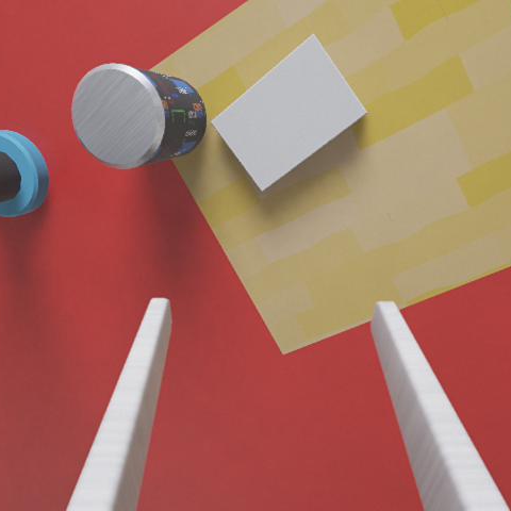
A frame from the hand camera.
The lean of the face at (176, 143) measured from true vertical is 0 degrees.
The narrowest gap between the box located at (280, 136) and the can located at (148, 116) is 1.0cm.
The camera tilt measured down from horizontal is 69 degrees.
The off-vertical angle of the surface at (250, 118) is 90 degrees.
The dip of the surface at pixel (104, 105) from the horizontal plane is 0 degrees.
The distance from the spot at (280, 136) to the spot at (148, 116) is 12.0cm.
